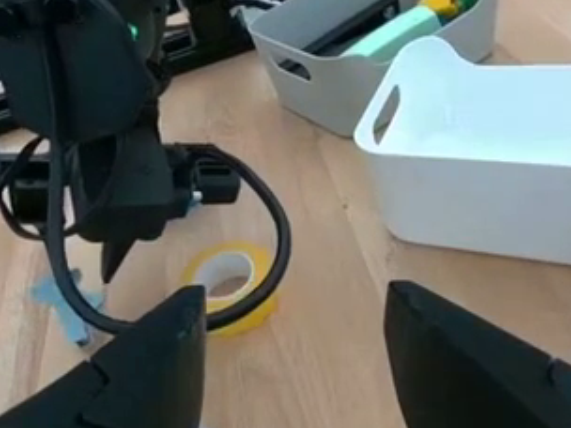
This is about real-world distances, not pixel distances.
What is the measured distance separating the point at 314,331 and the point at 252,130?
0.245m

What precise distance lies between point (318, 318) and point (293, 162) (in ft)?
0.550

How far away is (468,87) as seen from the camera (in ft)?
1.476

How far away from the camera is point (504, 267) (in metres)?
0.380

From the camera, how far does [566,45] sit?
53.7 centimetres

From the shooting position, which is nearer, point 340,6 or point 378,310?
point 378,310

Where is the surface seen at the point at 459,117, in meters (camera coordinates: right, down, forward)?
(0.127, -0.072, 0.461)

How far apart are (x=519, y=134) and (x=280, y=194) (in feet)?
0.591

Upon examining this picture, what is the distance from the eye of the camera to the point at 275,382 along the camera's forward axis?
35.9cm

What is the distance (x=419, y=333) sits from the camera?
91mm

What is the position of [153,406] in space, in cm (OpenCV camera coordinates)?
(-1.5, 2.1, 6.6)

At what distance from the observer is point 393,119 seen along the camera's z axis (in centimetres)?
42.4

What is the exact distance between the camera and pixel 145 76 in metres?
0.258

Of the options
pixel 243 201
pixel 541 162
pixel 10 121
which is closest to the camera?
pixel 541 162

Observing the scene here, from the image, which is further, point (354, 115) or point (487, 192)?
point (354, 115)

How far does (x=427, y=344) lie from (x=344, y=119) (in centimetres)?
42.8

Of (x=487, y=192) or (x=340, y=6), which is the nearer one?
(x=487, y=192)

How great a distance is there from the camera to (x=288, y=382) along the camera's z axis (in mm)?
356

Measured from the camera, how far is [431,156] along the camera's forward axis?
0.347m

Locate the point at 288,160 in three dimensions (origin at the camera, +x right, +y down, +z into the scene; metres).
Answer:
(0.001, -0.045, 0.517)

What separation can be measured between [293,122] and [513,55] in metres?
0.201

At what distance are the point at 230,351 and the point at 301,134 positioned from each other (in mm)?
228

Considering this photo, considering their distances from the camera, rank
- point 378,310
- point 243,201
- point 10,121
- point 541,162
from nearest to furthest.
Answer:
point 541,162 → point 378,310 → point 243,201 → point 10,121
